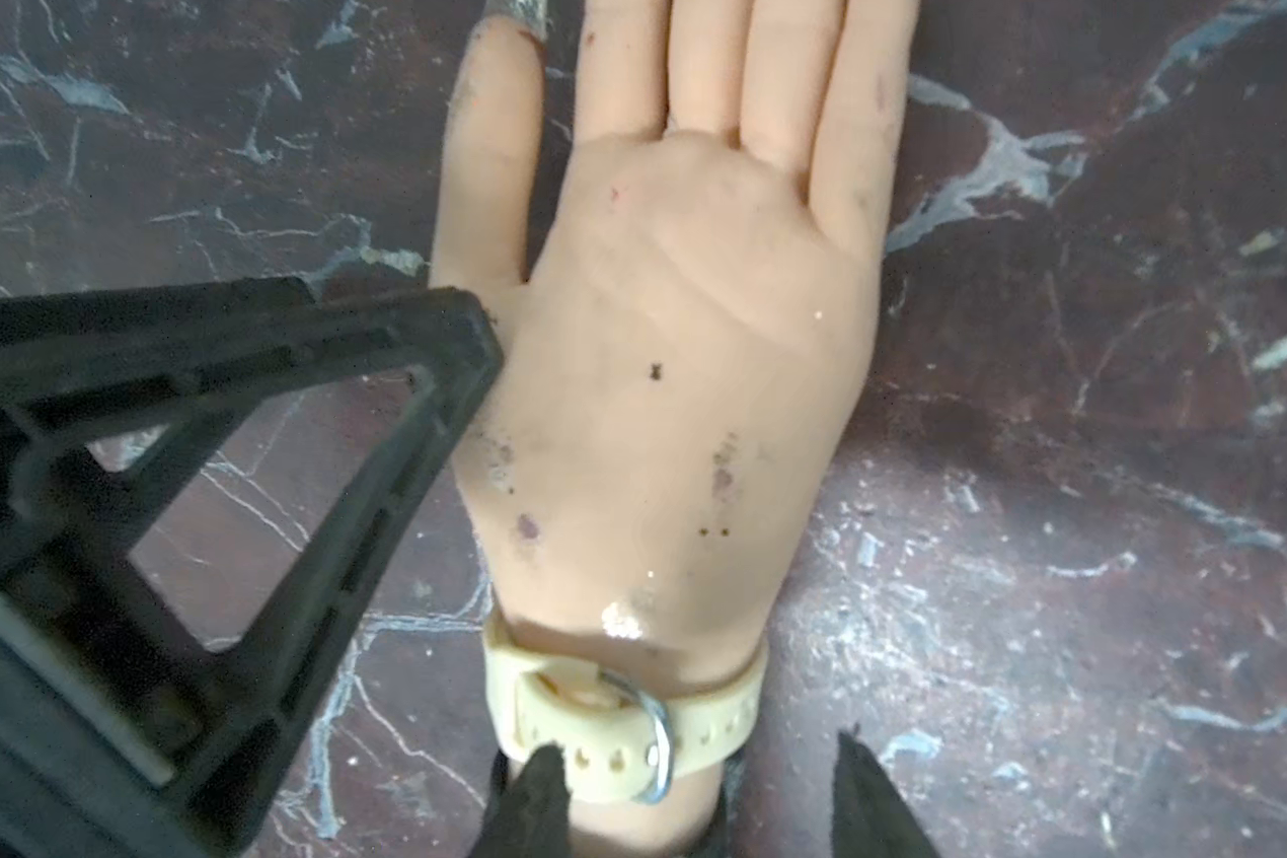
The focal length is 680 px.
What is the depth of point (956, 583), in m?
0.14
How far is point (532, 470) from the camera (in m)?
0.12
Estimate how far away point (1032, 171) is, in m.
0.13
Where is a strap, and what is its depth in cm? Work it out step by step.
Pixel: (633, 739)
Edges: (487, 700), (750, 734)
Size in pixels = √((750 - 487)² + (734 - 700)²) = 265 px
Actual size ≈ 5.0 cm
Depth = focal length × actual size / size in pixels = 680 × 5.0 / 265 = 12.8 cm
